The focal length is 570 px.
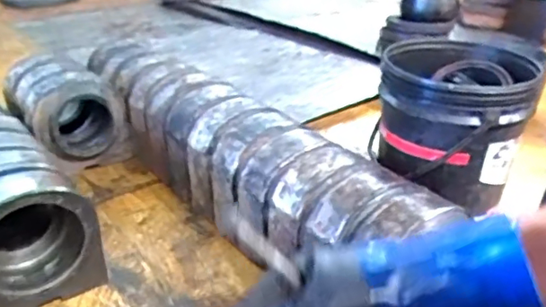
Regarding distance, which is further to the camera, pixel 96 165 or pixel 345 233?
pixel 96 165

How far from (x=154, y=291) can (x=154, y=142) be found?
51.2 cm

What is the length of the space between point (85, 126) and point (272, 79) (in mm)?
918

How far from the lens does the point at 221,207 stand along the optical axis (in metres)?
1.231

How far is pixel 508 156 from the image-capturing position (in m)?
1.091

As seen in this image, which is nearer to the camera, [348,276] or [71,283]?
[348,276]

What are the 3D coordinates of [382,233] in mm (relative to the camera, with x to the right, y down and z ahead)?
(165, 121, 846)

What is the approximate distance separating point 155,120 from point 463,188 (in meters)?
0.756

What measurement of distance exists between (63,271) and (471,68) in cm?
92.1

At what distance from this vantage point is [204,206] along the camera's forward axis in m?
1.309

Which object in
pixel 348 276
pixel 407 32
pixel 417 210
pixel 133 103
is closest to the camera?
pixel 348 276

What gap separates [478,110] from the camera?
100.8 centimetres

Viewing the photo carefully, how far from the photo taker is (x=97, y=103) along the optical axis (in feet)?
4.901

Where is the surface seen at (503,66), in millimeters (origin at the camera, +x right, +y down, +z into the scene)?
(492, -185, 1213)

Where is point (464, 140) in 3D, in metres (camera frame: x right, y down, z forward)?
(0.350, -0.024, 1.030)

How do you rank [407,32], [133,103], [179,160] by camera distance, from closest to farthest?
[179,160], [133,103], [407,32]

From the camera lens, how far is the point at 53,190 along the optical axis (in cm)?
96.2

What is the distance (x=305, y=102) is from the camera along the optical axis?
6.634 feet

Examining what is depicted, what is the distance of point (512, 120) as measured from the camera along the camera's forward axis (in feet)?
3.420

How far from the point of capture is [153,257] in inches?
46.16

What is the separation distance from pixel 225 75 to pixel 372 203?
1.663 metres

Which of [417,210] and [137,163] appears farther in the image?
[137,163]

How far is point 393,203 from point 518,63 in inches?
21.66
